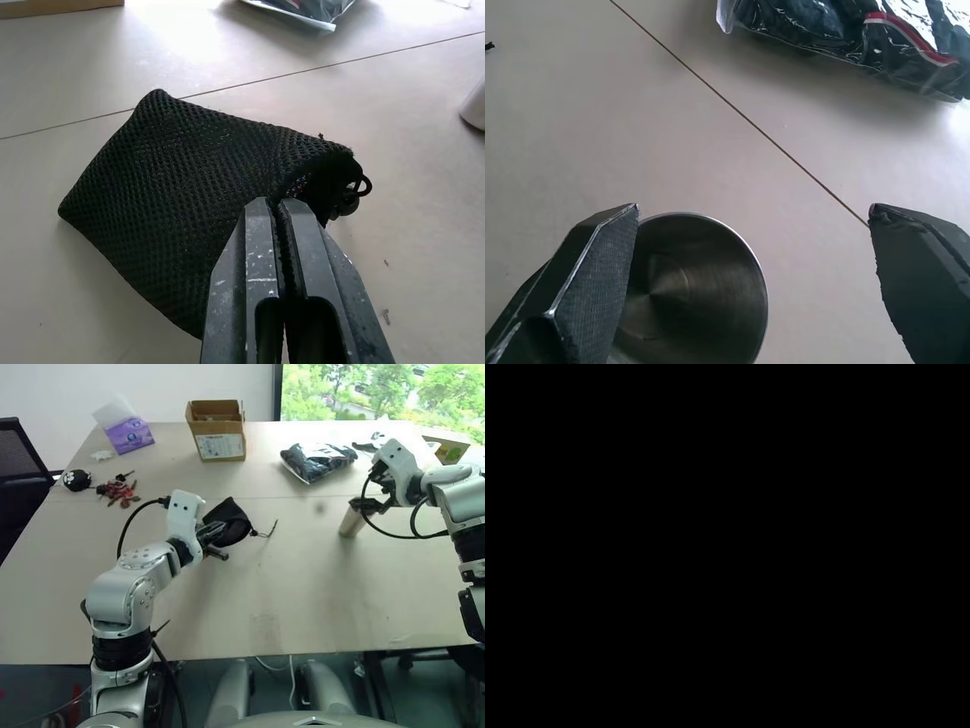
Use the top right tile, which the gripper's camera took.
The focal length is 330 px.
Prompt: What's the depth to the cup near column 691, row 301? Reply in plain English.
Response: The range from the camera to the cup near column 691, row 301 is 0.157 meters.

Prompt: How far into the scene is the surface at column 797, row 103, counting from the camera? Reply in plain English.
Response: The distance from the camera to the surface at column 797, row 103 is 0.243 meters.

Prompt: how far away is the surface at column 517, row 119 from the camera in this shot
Reply in plain English.
Response: The photo places the surface at column 517, row 119 at a depth of 0.188 meters.

Prompt: Any idea how far the cup near column 691, row 301 is from the surface at column 589, row 360? Reply in plain English.
Response: As the crow flies, the cup near column 691, row 301 to the surface at column 589, row 360 is 0.095 meters.

